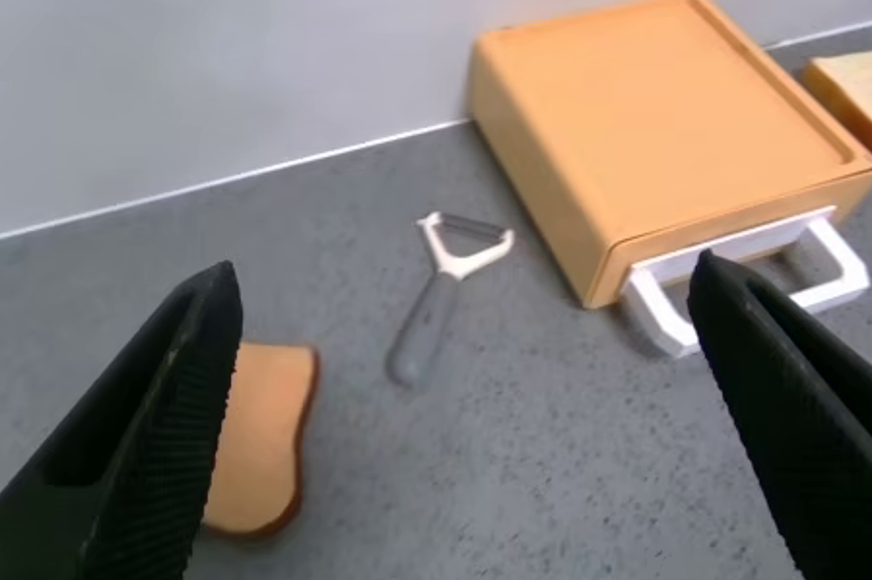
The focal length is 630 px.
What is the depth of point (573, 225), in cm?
39.4
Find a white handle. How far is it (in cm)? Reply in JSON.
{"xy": [804, 231], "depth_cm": 41.1}
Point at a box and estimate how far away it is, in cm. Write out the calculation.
Position in the image: (667, 144)
Edge pixels: (511, 181), (792, 80)
Size in the image = sqrt((792 - 511)^2 + (181 - 80)^2) = 299 px
True size ≈ 20.4 cm
Distance = focal length * true size / size in the image = 630 * 20.4 / 299 = 43.0 cm
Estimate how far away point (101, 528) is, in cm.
6.8
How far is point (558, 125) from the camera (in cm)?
41.8
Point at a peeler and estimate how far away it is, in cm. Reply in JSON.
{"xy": [420, 336], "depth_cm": 39.4}
